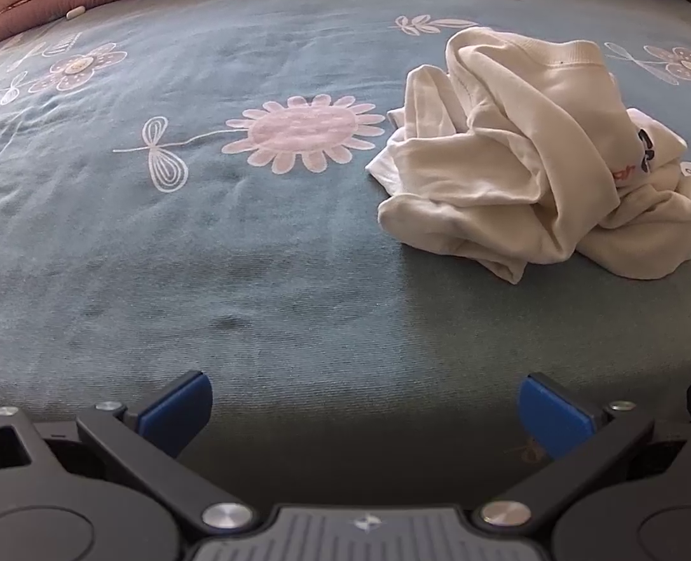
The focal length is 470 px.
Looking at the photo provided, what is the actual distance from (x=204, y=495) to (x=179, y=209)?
12.50 inches

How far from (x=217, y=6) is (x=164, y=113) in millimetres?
413

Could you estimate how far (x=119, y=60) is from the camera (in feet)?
1.97

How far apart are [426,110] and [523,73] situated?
0.271 ft

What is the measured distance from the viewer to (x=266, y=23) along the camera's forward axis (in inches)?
24.59

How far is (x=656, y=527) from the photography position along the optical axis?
4.9 cm

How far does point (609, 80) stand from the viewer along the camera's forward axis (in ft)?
0.81

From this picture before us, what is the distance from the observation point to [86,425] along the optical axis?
3.30 inches

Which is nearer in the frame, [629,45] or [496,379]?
[496,379]

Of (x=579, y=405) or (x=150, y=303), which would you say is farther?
(x=150, y=303)

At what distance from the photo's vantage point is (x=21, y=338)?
0.28 metres

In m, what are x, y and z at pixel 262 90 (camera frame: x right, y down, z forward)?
(-0.091, -0.203, 0.477)

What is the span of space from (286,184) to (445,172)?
13.8cm

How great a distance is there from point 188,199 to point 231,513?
33.0 centimetres

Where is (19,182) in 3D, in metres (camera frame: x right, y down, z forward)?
(-0.348, -0.101, 0.410)

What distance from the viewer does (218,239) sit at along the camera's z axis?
32.7 centimetres

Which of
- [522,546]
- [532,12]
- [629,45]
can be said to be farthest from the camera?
[532,12]

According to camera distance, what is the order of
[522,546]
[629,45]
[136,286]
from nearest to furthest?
[522,546] < [136,286] < [629,45]

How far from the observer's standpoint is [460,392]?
24.5cm

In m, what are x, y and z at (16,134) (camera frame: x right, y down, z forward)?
(-0.433, -0.185, 0.488)

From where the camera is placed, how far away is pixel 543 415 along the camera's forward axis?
0.389ft

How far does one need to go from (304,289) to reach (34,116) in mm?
504

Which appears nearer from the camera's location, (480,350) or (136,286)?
(480,350)
